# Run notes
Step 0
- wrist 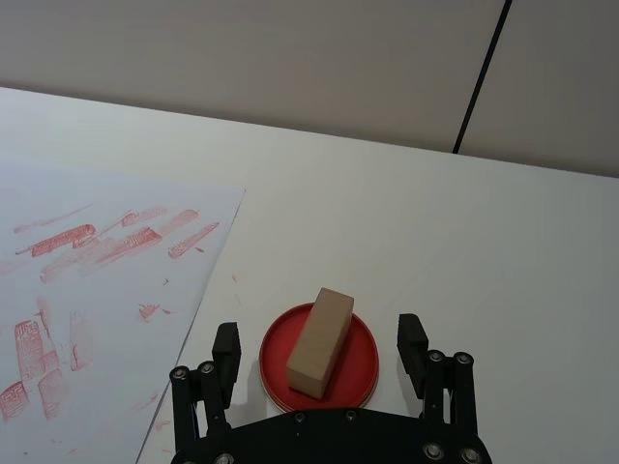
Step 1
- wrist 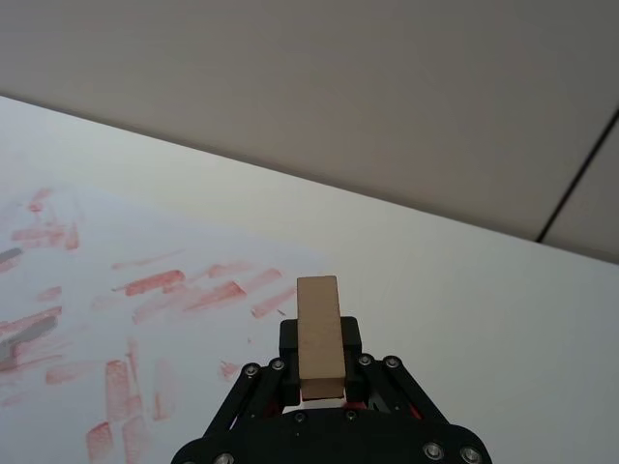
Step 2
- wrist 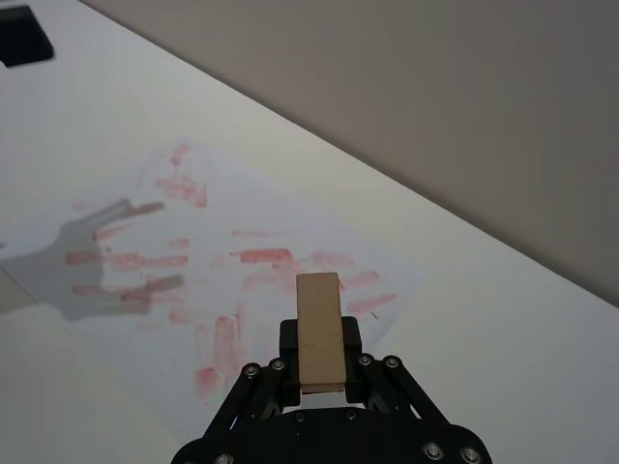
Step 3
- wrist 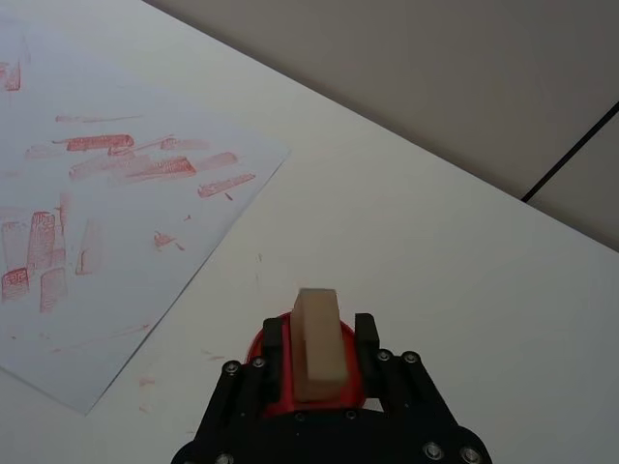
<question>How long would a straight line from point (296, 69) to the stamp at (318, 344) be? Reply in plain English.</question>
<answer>The estimated distance from the stamp at (318, 344) to point (296, 69) is 29.5 cm.</answer>
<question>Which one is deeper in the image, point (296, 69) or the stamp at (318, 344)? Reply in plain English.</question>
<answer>Of the stamp at (318, 344) and point (296, 69), the one with the larger depth is point (296, 69).</answer>
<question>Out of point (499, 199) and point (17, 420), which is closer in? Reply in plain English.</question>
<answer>Out of point (499, 199) and point (17, 420), closest to the camera is point (17, 420).</answer>
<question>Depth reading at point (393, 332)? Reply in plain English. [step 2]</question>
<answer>In camera coordinates, point (393, 332) has a depth of 27.9 cm.</answer>
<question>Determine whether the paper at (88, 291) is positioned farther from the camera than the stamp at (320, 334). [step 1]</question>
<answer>yes</answer>
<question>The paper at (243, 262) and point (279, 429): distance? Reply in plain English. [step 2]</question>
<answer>Point (279, 429) lies at a distance from the paper at (243, 262) of about 20.4 cm.</answer>
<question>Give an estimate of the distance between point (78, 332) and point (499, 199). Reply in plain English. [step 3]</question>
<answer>The distance separating point (78, 332) and point (499, 199) is roughly 30.0 cm.</answer>
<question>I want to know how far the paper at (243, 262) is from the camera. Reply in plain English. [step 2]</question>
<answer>The distance between the camera and the paper at (243, 262) comes out to 30.2 cm.</answer>
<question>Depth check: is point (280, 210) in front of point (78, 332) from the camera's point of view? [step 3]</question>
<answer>no</answer>
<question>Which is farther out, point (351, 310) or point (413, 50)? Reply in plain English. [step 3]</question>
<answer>From the camera's viewpoint, the farther of point (351, 310) and point (413, 50) is point (413, 50).</answer>
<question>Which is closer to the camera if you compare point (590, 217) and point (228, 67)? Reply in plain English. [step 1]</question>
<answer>From the camera's viewpoint, the closer of point (590, 217) and point (228, 67) is point (590, 217).</answer>
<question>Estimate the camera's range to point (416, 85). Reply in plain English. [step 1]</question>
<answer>Relative to the camera, point (416, 85) sits at a depth of 31.3 cm.</answer>
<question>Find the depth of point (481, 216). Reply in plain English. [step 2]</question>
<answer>The picture puts point (481, 216) at a depth of 37.2 cm.</answer>
